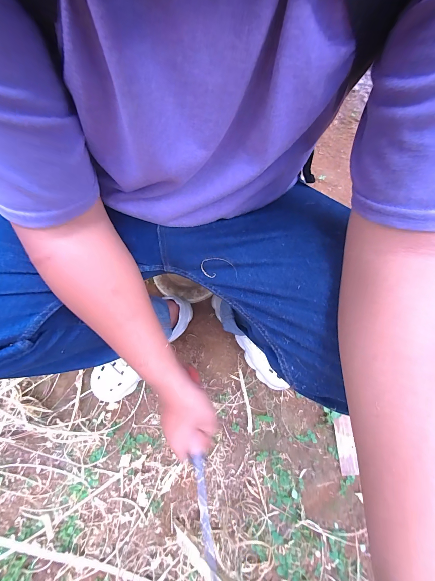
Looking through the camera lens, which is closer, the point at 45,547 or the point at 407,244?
the point at 407,244

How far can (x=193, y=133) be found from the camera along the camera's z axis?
209mm

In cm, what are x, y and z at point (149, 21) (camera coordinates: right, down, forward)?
(-4.0, -15.8, 15.2)

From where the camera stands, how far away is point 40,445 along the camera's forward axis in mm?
534

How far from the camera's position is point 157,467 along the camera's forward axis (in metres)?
0.530

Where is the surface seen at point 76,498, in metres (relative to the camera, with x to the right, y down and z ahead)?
(-0.276, 0.406, 0.505)

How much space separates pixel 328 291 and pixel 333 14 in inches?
7.94

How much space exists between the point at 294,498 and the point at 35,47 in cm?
73.6

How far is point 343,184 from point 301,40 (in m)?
0.863

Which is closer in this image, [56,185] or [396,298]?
[396,298]

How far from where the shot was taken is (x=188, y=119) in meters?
0.199

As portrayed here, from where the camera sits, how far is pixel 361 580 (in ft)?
1.584

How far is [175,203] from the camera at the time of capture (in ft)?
0.926

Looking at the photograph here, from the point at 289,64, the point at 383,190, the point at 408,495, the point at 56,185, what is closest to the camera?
the point at 408,495

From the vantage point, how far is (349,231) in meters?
0.239

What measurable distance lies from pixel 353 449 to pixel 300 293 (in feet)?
1.563

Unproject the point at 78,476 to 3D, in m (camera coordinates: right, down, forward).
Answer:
(-0.280, 0.374, 0.522)

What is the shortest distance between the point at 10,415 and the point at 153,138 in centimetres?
61.5

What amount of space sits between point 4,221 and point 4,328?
11.4 centimetres

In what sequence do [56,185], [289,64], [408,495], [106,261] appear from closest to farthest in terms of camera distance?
[408,495] < [289,64] < [56,185] < [106,261]

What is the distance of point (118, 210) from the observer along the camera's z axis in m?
0.300

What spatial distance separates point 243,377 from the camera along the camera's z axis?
630mm

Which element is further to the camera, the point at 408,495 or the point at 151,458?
the point at 151,458
